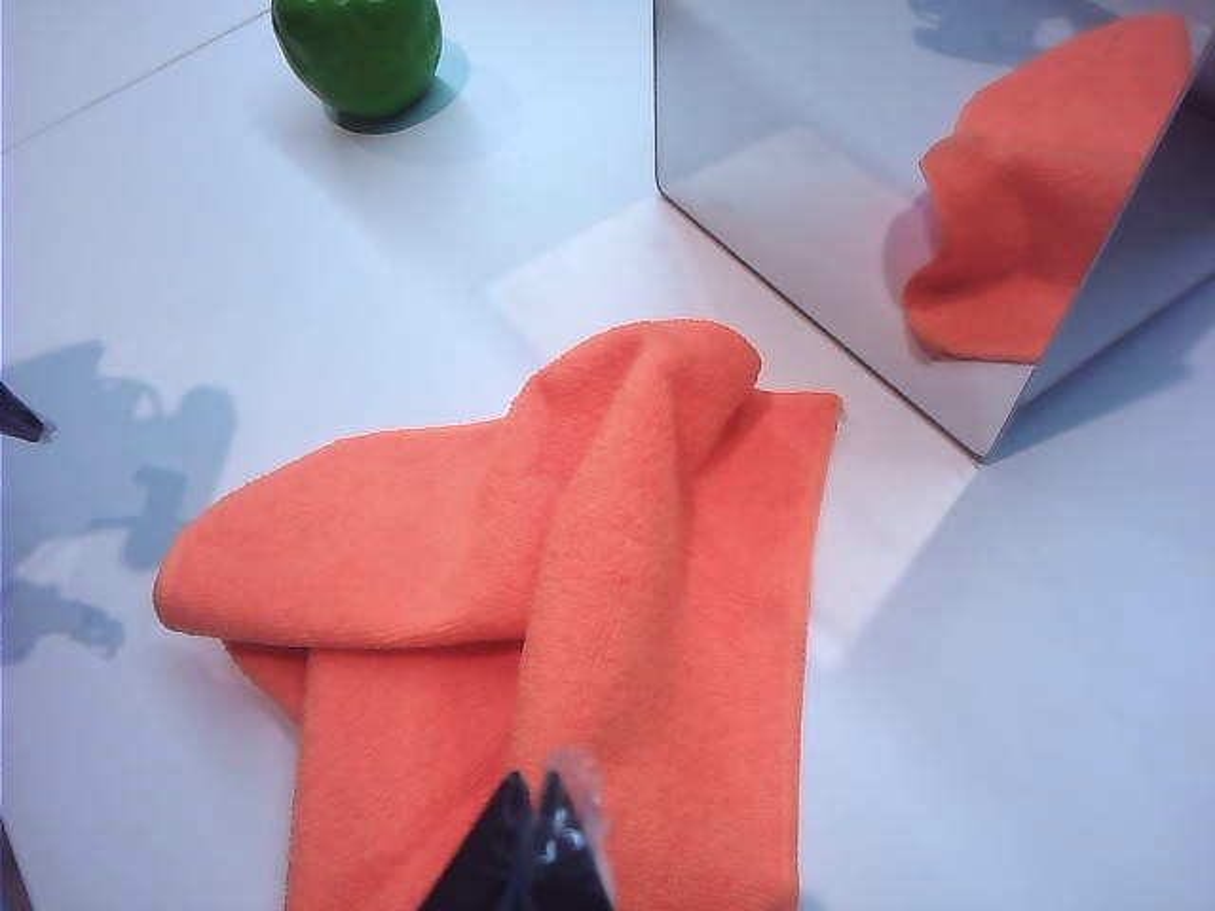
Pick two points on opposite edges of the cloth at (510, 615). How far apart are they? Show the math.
True size ≈ 20.7 cm
Endpoints: (160, 615), (805, 615)
Size in the image = 805 - 160 = 645 px
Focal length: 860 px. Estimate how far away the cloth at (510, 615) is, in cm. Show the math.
Depth = focal length * true size / size in the image = 860 * 20.7 / 645 = 27.6 cm
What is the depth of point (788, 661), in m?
0.279
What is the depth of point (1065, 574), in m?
0.288
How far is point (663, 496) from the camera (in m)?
0.273
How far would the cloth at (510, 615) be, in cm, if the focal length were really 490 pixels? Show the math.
Depth = focal length * true size / size in the image = 490 * 20.7 / 645 = 15.7 cm
